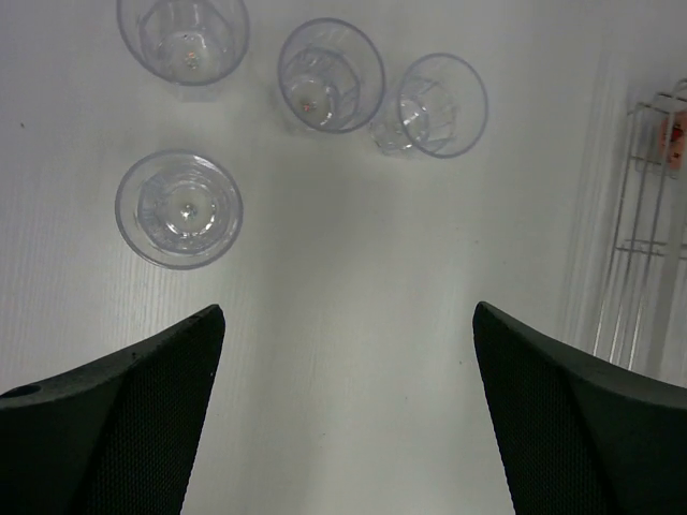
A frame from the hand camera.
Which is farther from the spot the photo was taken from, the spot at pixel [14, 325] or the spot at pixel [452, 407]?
It's the spot at pixel [452, 407].
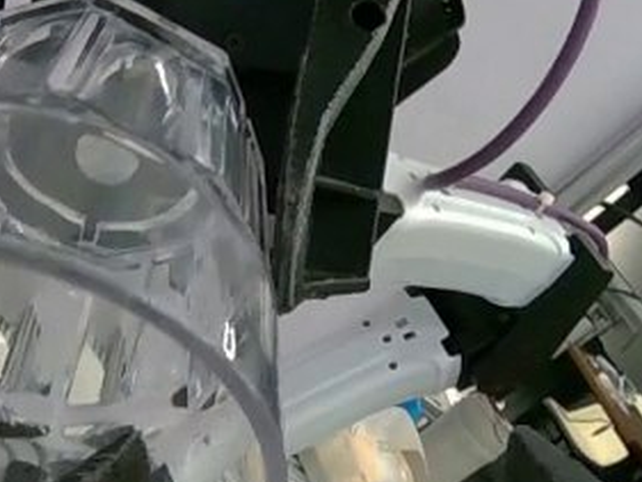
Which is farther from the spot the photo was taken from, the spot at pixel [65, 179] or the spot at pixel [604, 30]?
It's the spot at pixel [604, 30].
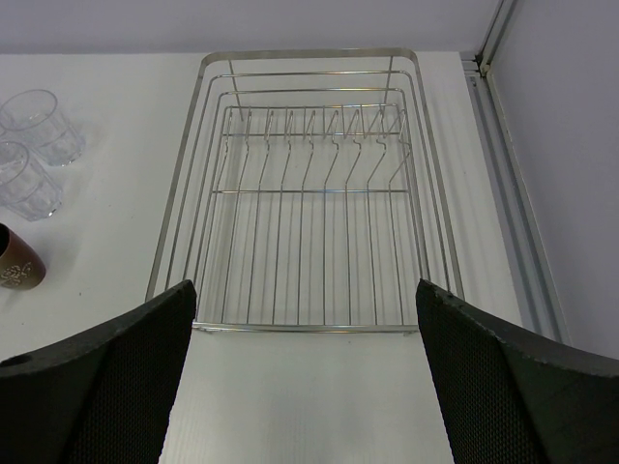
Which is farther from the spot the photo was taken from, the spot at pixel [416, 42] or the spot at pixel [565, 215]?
It's the spot at pixel [416, 42].
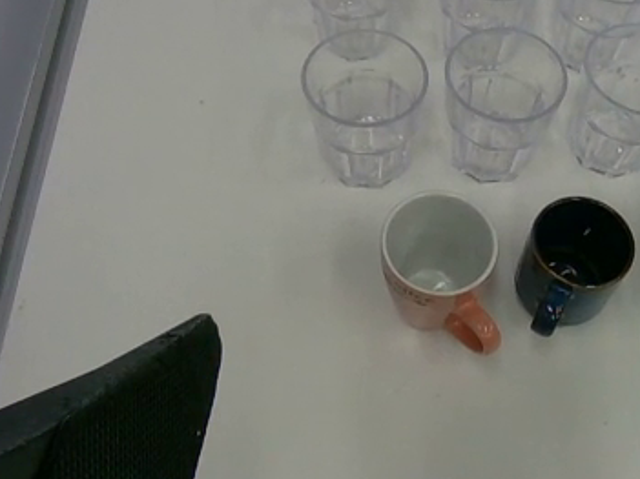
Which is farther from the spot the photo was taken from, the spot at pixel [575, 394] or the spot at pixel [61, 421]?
It's the spot at pixel [575, 394].
